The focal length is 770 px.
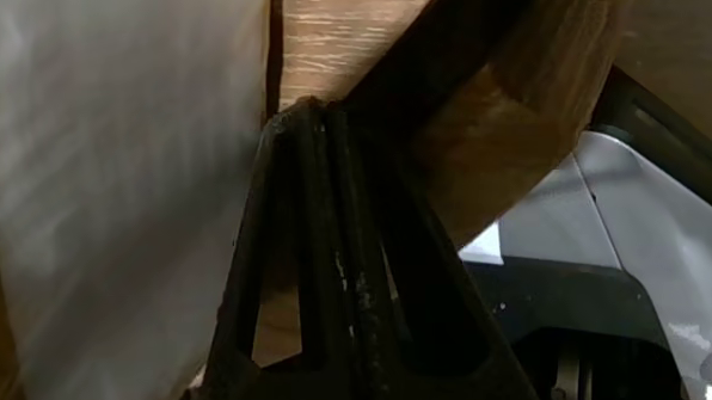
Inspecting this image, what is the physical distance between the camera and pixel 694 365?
0.538 m

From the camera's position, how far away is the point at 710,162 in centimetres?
49.1

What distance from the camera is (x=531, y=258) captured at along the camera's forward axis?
1.838ft

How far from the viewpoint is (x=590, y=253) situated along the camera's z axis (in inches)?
21.25

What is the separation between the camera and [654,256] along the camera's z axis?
52.2 cm
